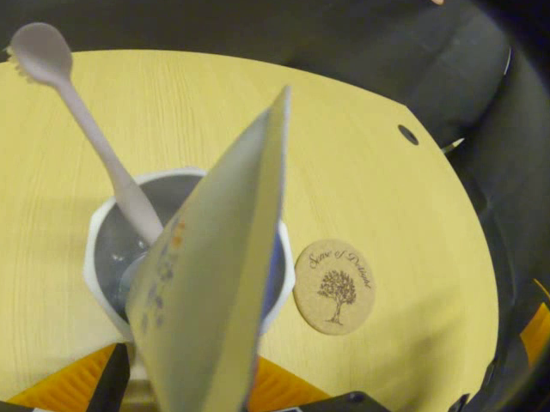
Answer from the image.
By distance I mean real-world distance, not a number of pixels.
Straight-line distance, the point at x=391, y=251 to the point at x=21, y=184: 34.5 centimeters.
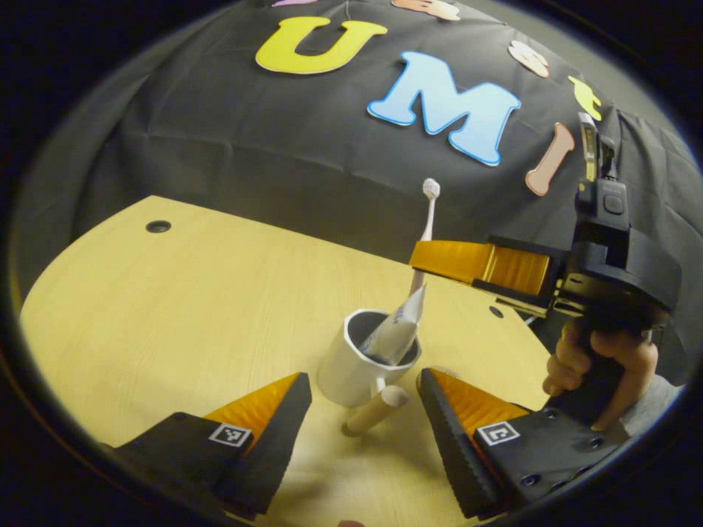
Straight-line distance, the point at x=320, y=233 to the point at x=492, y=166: 52.8 centimeters.
